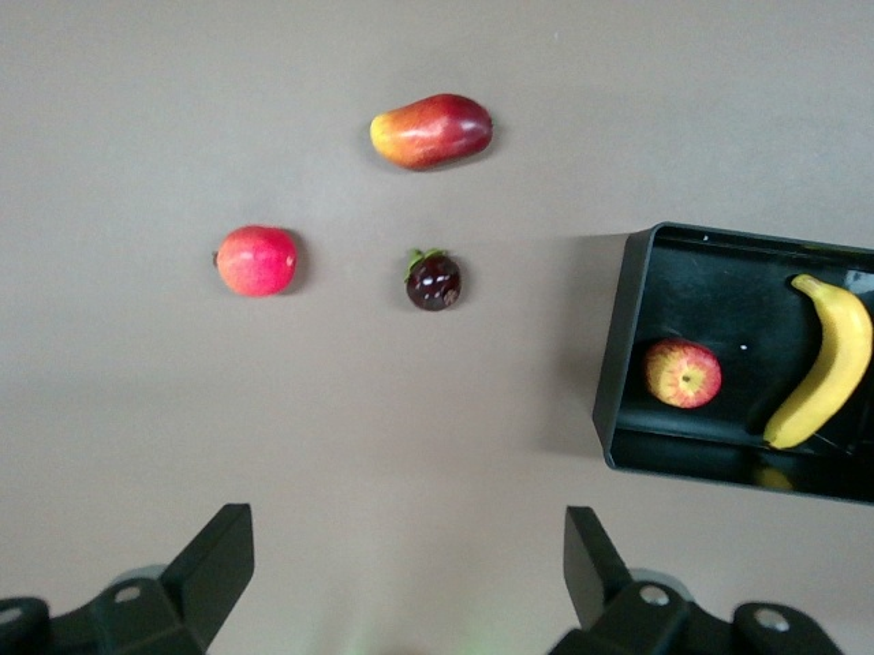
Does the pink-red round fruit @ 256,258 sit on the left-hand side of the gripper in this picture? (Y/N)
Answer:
Y
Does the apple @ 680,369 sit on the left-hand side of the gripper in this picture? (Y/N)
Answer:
N
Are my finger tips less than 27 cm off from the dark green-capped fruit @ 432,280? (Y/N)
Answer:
N
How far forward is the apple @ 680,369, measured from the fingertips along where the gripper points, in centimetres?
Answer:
approx. 36.5 cm
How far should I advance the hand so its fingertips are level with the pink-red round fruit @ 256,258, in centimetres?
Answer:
approx. 37.8 cm
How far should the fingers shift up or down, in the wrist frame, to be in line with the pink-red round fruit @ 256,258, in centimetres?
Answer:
10.5 cm up
